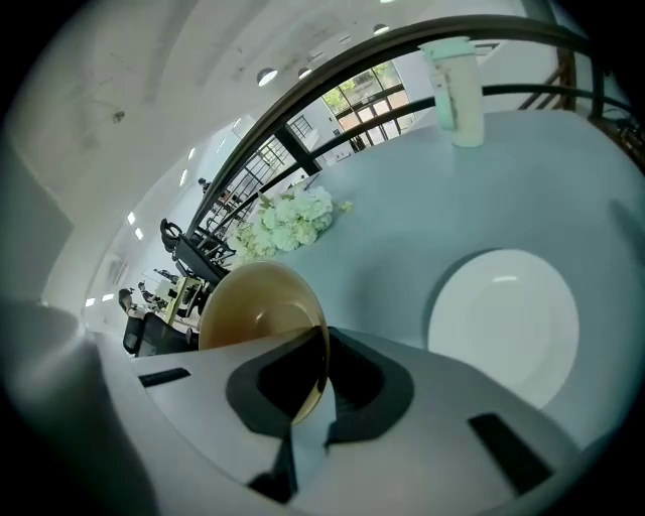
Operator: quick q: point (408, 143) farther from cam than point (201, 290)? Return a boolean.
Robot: false
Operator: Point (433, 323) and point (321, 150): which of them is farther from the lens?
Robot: point (321, 150)
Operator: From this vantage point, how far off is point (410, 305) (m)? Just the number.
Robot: 0.141
